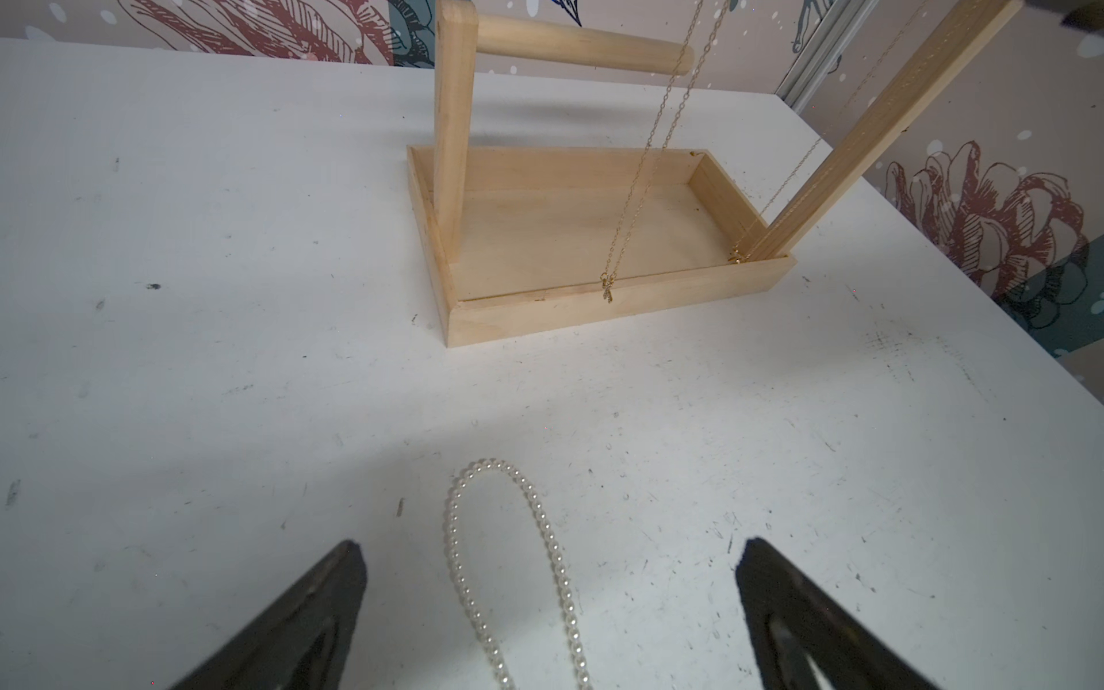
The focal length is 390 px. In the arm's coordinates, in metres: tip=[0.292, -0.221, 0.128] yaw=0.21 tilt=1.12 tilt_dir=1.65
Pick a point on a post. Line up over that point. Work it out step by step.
Post: at (945, 63)
Going straight down, the gripper lands at: (487, 599)
Offset right in the picture: about 0.214 m
Offset up in the picture: about 0.231 m
Picture right, in the arm's axes = (cos(yaw), sin(yaw)) = (cos(0.21), sin(0.21)) = (0.978, 0.208)
Picture up, in the arm's axes = (-sin(yaw), cos(yaw)) = (-0.208, 0.978)
Move = offset right * picture right + offset up * picture up = 0.214 * (0.978, 0.208) + 0.231 * (-0.208, 0.978) = (0.161, 0.270) m
New position = tip + move = (0.292, -0.221) + (0.161, 0.270) = (0.453, 0.049) m
Length of the move = sqrt(0.161^2 + 0.270^2) = 0.314 m
Already lined up (within 0.02 m)? 0.314 >= 0.02, so no
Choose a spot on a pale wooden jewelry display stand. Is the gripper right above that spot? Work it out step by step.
Pale wooden jewelry display stand: at (515, 211)
Going straight down, the gripper lands at: (487, 599)
Offset right in the picture: about -0.002 m
Offset up in the picture: about 0.266 m
Picture right, in the arm's axes = (cos(yaw), sin(yaw)) = (cos(0.21), sin(0.21)) = (0.978, 0.208)
Picture up, in the arm's axes = (-sin(yaw), cos(yaw)) = (-0.208, 0.978)
Move = offset right * picture right + offset up * picture up = -0.002 * (0.978, 0.208) + 0.266 * (-0.208, 0.978) = (-0.057, 0.260) m
New position = tip + move = (0.292, -0.221) + (-0.057, 0.260) = (0.235, 0.039) m
Length of the move = sqrt((-0.057)^2 + 0.260^2) = 0.266 m
Lined up (within 0.02 m)? 0.266 >= 0.02, so no
